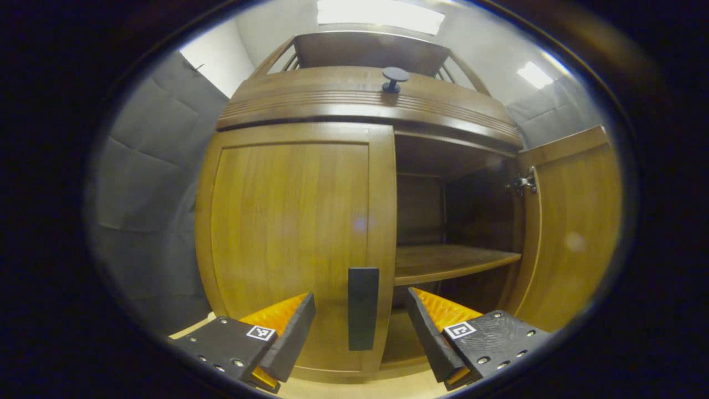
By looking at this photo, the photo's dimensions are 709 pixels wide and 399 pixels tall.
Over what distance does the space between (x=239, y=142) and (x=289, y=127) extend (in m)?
0.09

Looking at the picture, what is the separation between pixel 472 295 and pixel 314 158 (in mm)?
543

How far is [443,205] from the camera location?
1.940ft

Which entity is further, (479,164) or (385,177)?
(479,164)

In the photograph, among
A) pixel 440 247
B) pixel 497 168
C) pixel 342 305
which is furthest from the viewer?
pixel 440 247

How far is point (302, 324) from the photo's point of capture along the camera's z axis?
107mm

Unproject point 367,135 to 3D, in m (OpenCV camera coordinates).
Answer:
(0.020, -0.107, 0.232)

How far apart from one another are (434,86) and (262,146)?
0.34m

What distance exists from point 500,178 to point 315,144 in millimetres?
412

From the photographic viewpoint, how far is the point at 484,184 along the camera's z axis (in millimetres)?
378

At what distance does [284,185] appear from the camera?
21.2 cm

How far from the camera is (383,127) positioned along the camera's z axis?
0.773 ft

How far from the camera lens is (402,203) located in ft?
1.87

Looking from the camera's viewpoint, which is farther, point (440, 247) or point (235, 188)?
point (440, 247)

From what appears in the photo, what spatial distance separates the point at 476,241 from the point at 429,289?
10.91 inches

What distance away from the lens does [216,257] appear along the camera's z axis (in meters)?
0.19

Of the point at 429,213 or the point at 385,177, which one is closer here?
the point at 385,177

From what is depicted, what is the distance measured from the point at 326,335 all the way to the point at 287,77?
1.672ft

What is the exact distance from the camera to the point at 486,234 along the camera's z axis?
360 mm

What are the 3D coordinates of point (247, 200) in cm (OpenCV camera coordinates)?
(-14.0, -0.3, 20.4)

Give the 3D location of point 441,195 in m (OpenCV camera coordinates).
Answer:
(0.327, -0.030, 0.598)

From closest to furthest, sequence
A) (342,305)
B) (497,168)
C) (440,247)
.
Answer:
(342,305) < (497,168) < (440,247)

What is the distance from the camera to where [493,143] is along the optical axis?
245 mm
